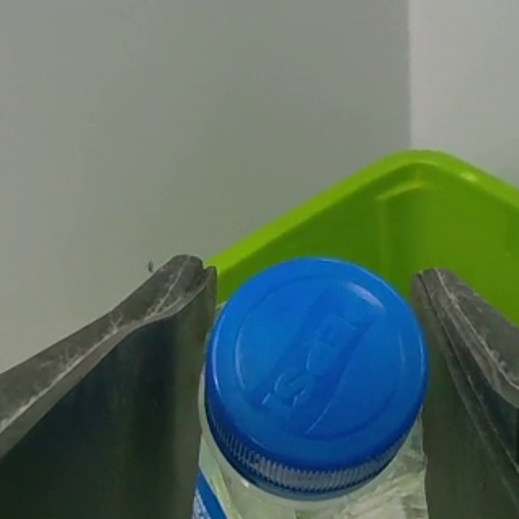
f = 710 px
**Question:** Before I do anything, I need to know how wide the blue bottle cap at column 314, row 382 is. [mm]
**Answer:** 33mm

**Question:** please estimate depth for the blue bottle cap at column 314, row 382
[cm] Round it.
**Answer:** 11cm

